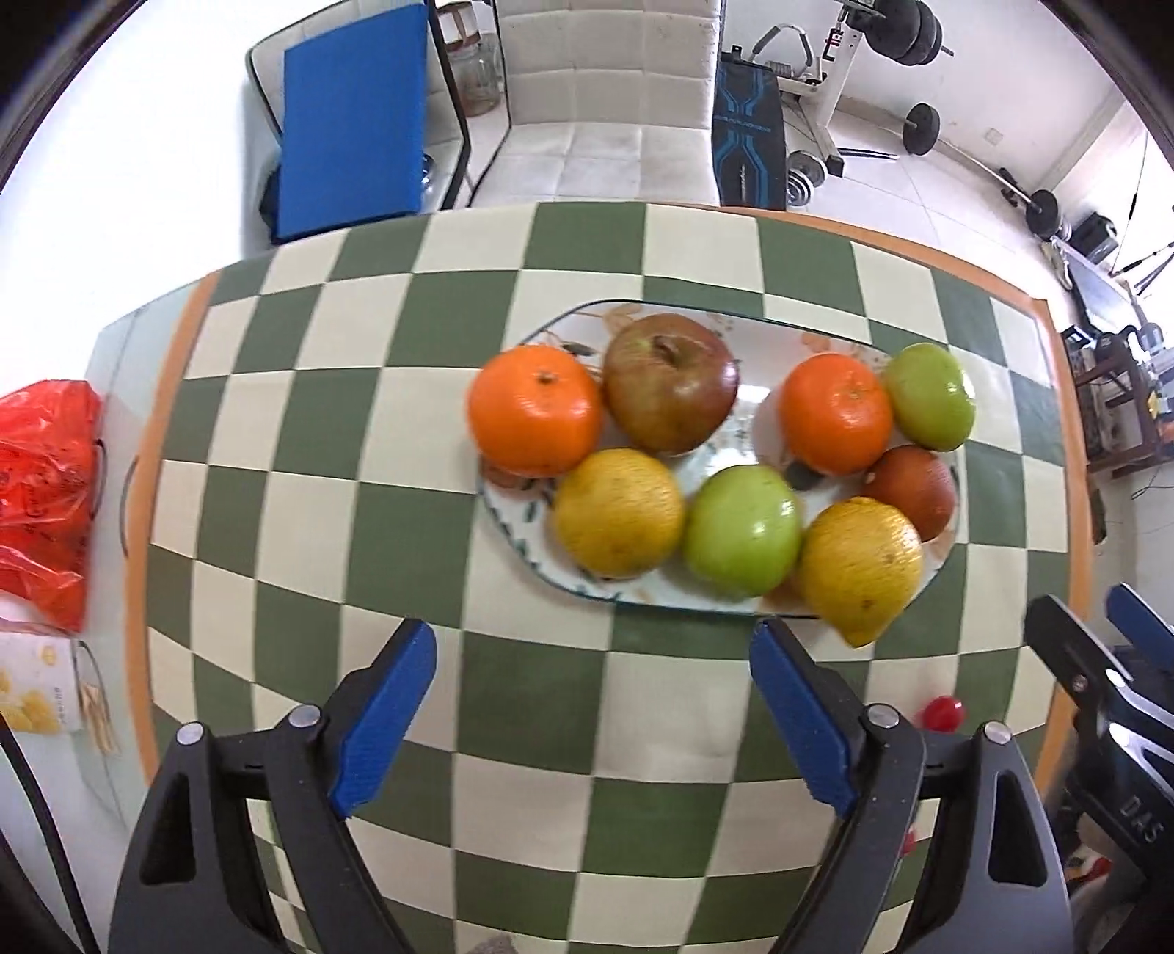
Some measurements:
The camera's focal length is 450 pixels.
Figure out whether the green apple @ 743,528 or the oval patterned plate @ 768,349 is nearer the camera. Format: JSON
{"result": "green apple"}

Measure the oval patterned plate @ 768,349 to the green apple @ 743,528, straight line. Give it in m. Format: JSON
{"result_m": 0.113}

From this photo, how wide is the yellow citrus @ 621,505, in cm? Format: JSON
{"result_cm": 5.3}

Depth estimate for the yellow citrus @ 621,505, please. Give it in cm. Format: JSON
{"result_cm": 17.6}

